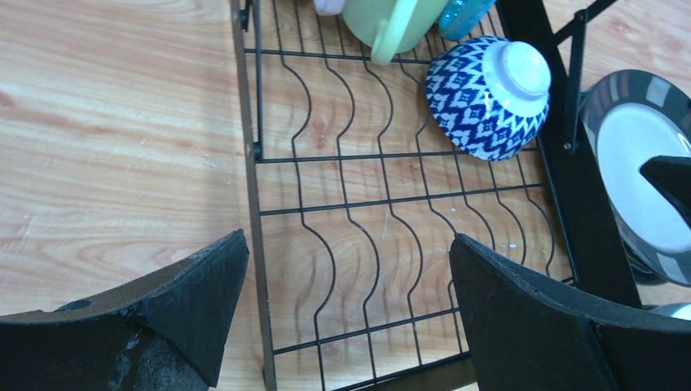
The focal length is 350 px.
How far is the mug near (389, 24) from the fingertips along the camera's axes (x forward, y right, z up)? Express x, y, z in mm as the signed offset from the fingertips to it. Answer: (94, 28, 139)
